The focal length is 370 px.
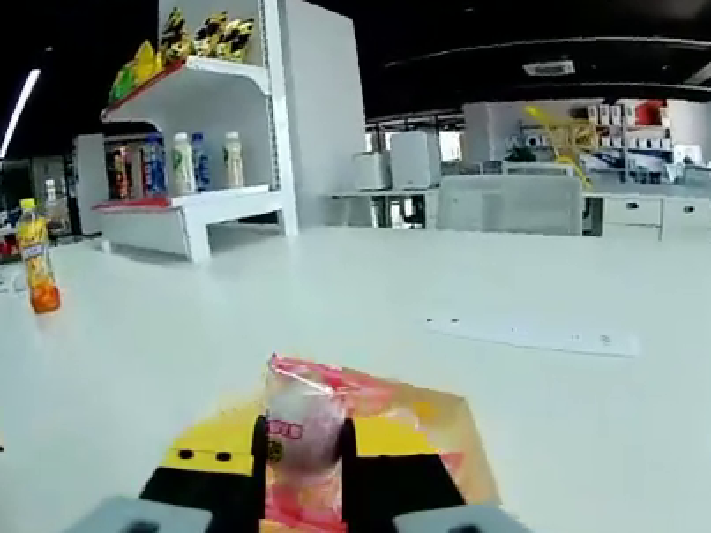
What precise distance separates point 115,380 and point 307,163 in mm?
2591

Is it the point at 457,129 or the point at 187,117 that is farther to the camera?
the point at 457,129

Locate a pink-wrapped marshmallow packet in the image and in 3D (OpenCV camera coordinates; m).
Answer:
(304, 435), at (-0.014, 0.051, 0.104)

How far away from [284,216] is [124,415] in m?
0.90

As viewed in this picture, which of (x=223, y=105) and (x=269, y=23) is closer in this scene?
(x=269, y=23)

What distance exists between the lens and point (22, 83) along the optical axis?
2.83 metres

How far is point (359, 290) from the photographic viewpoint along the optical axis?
2.013 ft

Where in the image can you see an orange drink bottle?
(37, 258)

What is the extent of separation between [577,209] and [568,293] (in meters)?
0.50

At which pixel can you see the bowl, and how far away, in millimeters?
(459, 435), 225 millimeters

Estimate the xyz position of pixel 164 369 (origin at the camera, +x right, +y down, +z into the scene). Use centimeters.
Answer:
(-21.0, 12.1, 36.8)

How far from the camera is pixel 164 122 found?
1.26 metres

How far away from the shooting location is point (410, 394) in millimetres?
274

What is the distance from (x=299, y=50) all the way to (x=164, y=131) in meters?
1.81

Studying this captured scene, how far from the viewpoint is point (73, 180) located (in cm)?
503.0

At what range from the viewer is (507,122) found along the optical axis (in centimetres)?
608.4

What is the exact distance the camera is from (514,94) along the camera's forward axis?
576.9cm

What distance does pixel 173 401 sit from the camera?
0.31m

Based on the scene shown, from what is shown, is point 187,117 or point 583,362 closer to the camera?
point 583,362

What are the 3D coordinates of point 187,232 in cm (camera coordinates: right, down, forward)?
(-41.3, -8.2, 84.9)
